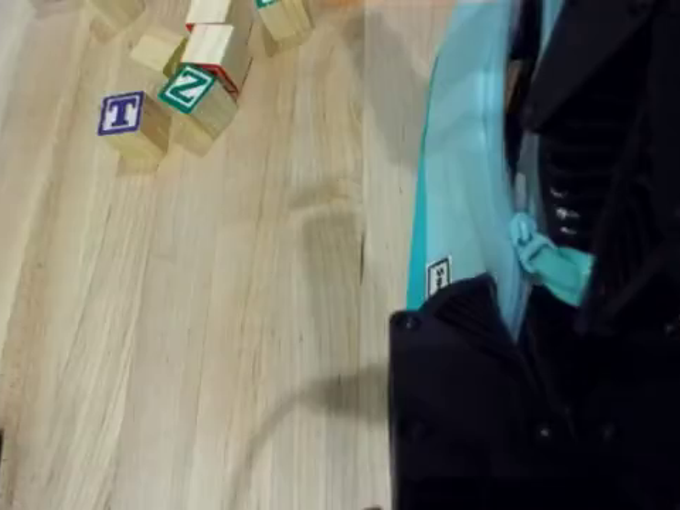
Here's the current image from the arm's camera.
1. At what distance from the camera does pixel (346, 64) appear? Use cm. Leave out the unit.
34.1
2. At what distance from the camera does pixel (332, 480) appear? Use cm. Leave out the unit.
25.9
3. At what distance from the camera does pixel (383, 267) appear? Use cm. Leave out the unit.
28.9
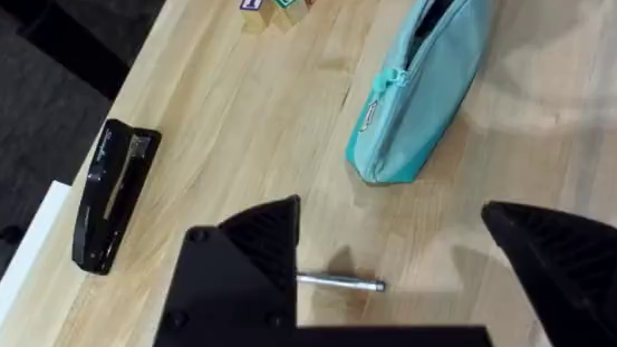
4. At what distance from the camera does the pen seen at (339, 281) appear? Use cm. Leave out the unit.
38.8
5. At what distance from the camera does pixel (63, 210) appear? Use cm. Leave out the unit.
52.1
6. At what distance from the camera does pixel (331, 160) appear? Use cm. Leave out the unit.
44.3
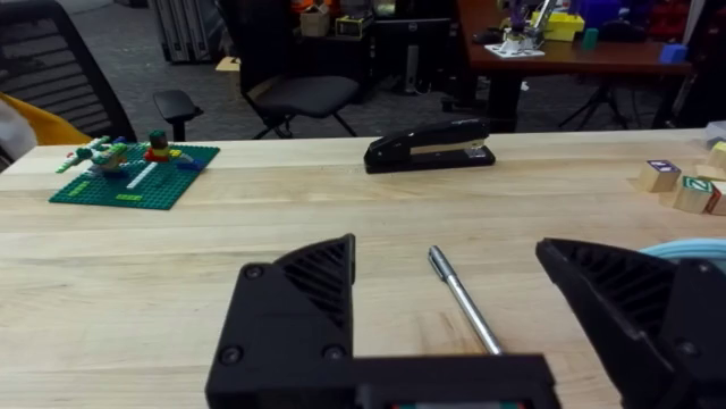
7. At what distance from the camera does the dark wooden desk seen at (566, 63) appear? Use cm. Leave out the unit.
135.1
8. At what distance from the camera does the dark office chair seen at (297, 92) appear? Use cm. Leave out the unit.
199.4
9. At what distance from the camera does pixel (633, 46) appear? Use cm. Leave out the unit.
148.1
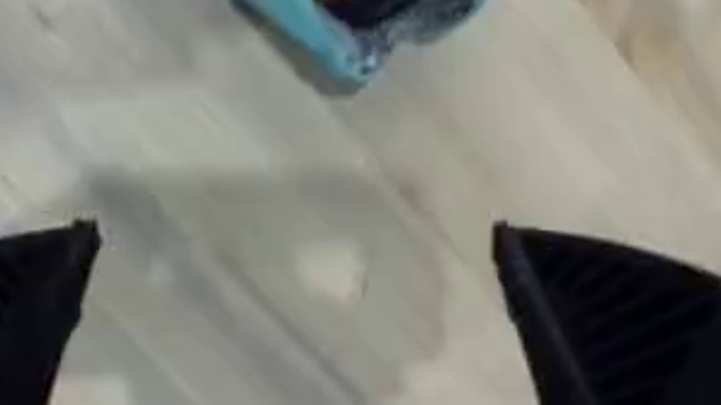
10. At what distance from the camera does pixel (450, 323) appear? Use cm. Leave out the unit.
46.9
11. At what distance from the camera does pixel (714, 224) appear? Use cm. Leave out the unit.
50.3
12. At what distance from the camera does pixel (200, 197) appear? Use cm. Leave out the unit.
42.9
